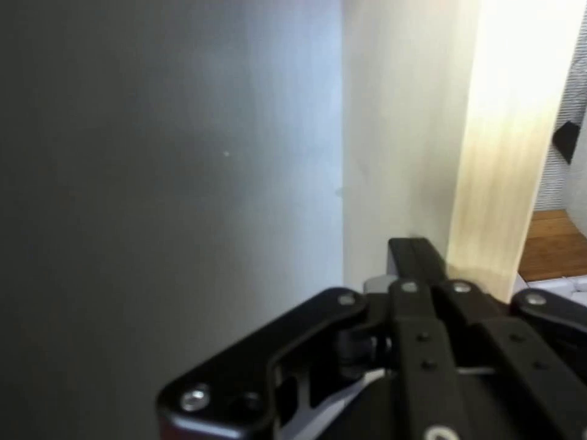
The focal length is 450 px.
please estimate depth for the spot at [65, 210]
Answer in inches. 12.7
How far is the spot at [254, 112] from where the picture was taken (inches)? 11.6
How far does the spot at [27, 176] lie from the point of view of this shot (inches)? 12.0
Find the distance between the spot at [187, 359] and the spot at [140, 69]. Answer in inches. 10.2
